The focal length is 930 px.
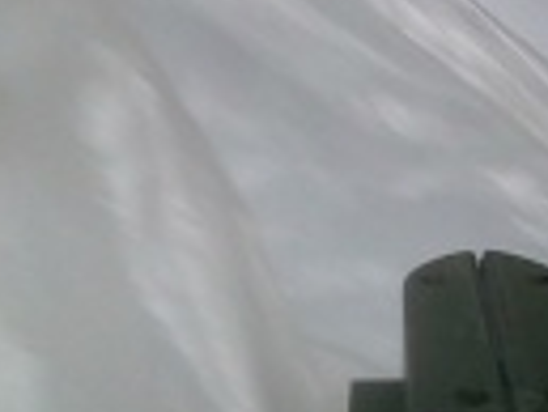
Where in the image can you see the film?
(129, 189)

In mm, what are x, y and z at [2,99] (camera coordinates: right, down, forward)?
(-65, -25, 235)

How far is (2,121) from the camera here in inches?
9.19

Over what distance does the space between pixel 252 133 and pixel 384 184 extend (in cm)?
3.5

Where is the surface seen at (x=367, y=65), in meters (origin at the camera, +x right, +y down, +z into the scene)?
(0.023, -0.033, 0.220)

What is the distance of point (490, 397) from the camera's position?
3.10 inches

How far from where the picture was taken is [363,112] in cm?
21.9

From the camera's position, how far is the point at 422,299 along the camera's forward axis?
0.104m

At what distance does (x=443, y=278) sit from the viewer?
11.4cm

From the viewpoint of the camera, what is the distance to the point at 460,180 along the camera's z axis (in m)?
0.210

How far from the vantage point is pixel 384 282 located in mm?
207

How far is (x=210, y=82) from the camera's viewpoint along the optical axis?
0.231m
